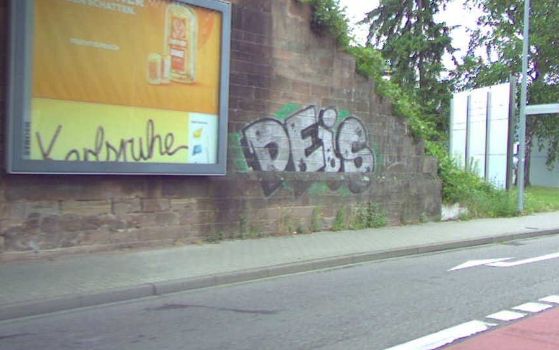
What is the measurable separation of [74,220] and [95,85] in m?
1.88

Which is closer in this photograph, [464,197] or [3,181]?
[3,181]

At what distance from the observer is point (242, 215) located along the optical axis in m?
11.5

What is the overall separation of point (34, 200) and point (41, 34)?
216cm

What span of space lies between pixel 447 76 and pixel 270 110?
23.6 meters

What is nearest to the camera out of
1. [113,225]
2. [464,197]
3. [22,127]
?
[22,127]

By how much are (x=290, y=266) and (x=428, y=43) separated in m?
25.8

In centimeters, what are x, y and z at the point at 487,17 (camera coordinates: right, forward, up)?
(1172, 3924, 874)

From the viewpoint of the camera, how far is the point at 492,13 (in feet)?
123

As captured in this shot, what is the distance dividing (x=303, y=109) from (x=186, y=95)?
10.8 ft

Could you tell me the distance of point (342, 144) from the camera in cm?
1392

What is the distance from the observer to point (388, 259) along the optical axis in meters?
10.8

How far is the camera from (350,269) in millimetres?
9695

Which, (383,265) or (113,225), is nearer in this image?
(113,225)

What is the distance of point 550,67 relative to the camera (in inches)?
1355

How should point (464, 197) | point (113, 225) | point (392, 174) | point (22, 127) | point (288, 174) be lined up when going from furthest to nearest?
point (464, 197)
point (392, 174)
point (288, 174)
point (113, 225)
point (22, 127)

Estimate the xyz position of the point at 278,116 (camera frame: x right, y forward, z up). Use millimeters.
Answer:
(-40, 12249, 1048)

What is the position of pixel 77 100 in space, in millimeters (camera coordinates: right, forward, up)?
(-2788, 8636, 990)

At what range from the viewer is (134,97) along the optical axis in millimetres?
9398

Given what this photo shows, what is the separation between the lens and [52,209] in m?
8.63

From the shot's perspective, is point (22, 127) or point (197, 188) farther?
point (197, 188)

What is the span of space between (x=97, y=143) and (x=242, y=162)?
10.8 ft

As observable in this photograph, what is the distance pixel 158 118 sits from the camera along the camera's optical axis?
9.76m
